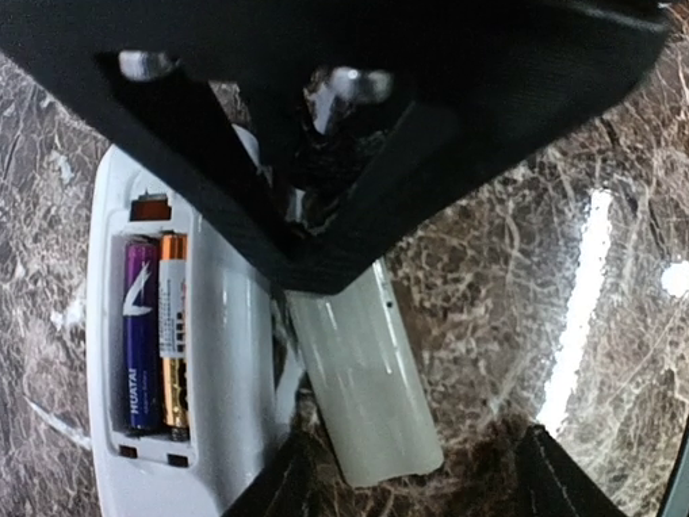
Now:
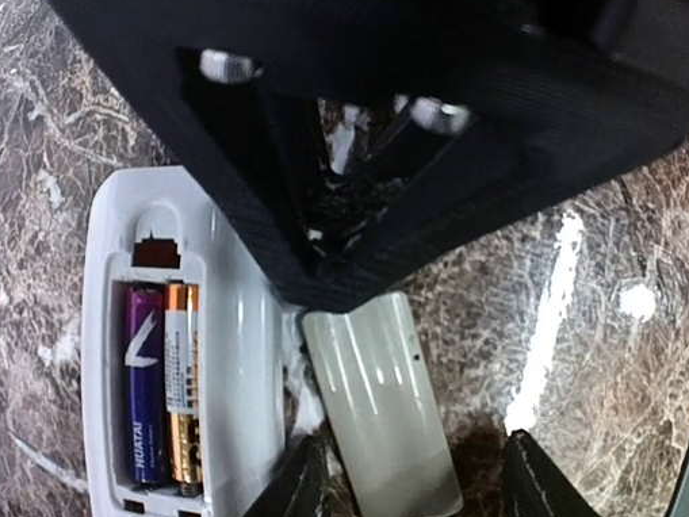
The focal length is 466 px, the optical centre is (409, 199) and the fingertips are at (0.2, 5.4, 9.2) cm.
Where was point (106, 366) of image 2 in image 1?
[104, 315]
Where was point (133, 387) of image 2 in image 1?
[129, 336]
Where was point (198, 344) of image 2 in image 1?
[186, 291]
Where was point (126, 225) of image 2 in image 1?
[124, 184]
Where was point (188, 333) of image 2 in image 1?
[178, 280]
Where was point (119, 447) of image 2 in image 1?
[116, 393]
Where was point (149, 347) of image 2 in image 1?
[144, 296]
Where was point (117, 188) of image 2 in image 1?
[115, 156]
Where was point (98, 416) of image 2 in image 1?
[96, 364]
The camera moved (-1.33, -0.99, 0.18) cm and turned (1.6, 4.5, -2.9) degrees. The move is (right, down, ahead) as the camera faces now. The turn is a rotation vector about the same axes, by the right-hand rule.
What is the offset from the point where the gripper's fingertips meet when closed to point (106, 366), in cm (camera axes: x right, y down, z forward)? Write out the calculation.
Same point in image 1: (104, 315)
Lens distortion: noticeable, but triangulation still works here
Without the rotation = (104, 315) rotated by (-1.6, -4.5, 2.9) degrees = (40, 319)
Shift in x = 40 - 106 = -66 px
Pixels from centre = 40 - 409 = -369 px
Depth = (focal length * move right - pixels from centre * move ahead) / shift = (466 * (-1.33) - (-369) * 0.18) / (-66) = (-619.78 - (-66.42)) / (-66) = -553.36 / (-66) = 8.4 cm
Right of the camera ~ -6.8 cm
Down from the camera ~ 3.7 cm
From the fingertips = (right, down, depth) - fingertips = (-6.8, 3.7, 8.4) - (0.2, 5.4, 9.2) = (-7.0, -1.7, -0.8) cm
Would the fingertips close on that exact spot? no
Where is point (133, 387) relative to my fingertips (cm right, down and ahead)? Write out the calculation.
Same point in image 1: (129, 336)
Lens distortion: noticeable, but triangulation still works here
Without the rotation = (129, 336) rotated by (-1.6, -4.5, 2.9) degrees = (66, 342)
Shift in x = 66 - 133 = -67 px
Pixels from centre = 66 - 409 = -343 px
Depth = (focal length * move right - pixels from centre * move ahead) / shift = (466 * (-1.33) - (-343) * 0.18) / (-67) = (-619.78 - (-61.74)) / (-67) = -558.04 / (-67) = 8.3 cm
Right of the camera ~ -6.0 cm
Down from the camera ~ 4.1 cm
From the fingertips = (right, down, depth) - fingertips = (-6.0, 4.1, 8.3) - (0.2, 5.4, 9.2) = (-6.2, -1.3, -0.9) cm
Would the fingertips close on that exact spot? no
